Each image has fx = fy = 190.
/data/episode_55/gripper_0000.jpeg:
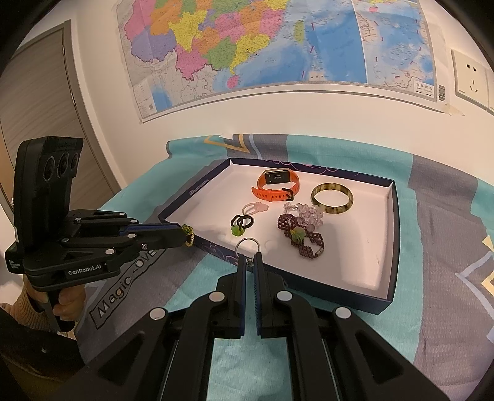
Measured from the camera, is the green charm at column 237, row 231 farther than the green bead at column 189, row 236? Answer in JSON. {"answer": true}
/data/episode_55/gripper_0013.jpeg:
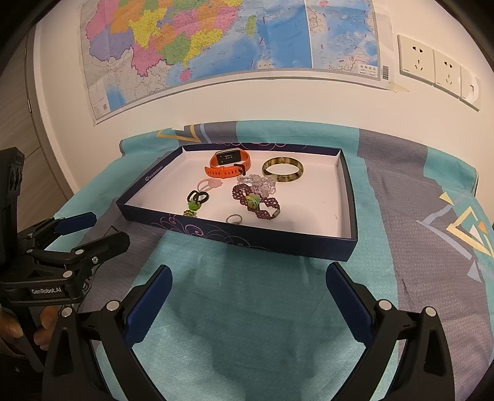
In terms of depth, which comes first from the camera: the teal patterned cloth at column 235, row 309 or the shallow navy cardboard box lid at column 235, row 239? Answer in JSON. {"answer": "teal patterned cloth"}
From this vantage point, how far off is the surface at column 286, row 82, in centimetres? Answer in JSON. {"answer_cm": 29.7}
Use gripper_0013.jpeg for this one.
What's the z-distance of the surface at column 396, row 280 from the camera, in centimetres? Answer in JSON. {"answer_cm": 12.8}
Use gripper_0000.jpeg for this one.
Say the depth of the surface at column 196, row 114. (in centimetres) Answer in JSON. {"answer_cm": 47.0}
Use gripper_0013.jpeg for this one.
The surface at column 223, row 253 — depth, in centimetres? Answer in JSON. {"answer_cm": 18.4}
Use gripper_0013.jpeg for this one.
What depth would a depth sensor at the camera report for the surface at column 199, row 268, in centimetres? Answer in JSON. {"answer_cm": 17.3}
